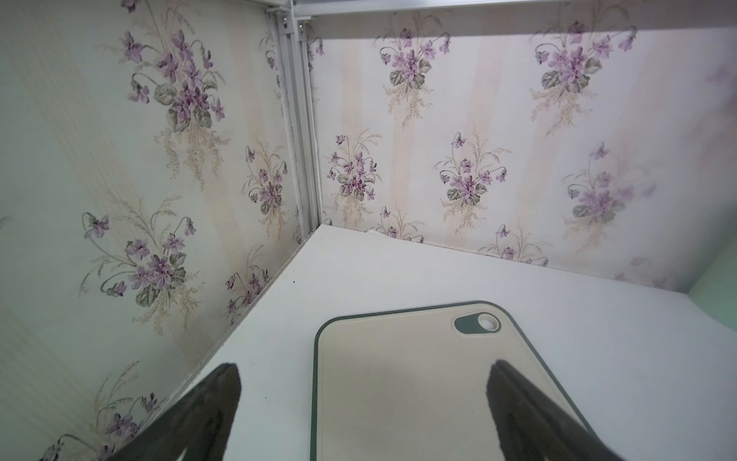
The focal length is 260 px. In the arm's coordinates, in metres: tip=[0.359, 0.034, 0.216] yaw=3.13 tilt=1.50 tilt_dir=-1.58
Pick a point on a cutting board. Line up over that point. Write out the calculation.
Cutting board: at (403, 365)
Spot straight below the gripper: below the picture
Error right in the picture ~ 0.044 m
Error up in the picture ~ 0.136 m
Picture right, in the arm's axes = (cos(yaw), sin(yaw)) = (cos(3.13), sin(3.13)) = (-1.000, 0.012)
Picture up, in the arm's axes = (-sin(yaw), cos(yaw)) = (-0.012, -1.000)
Move = error right * picture right + error up * picture up = 0.044 * (-1.000, 0.012) + 0.136 * (-0.012, -1.000) = (-0.046, -0.135) m
Target = tip + move = (0.359, 0.034) + (-0.046, -0.135) = (0.313, -0.101) m
Distance to move = sqrt((-0.046)**2 + (-0.135)**2) = 0.143 m
Lined up before moving (within 0.02 m)? 0.143 >= 0.02, so no
